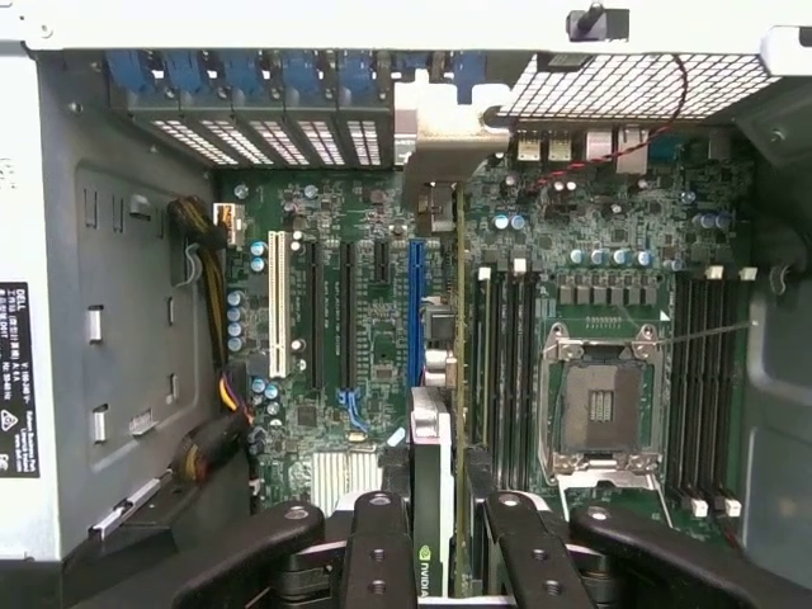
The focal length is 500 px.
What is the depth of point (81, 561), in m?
0.170
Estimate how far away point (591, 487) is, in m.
0.306
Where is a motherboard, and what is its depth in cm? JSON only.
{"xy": [596, 269], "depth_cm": 30.5}
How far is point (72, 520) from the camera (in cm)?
17.2
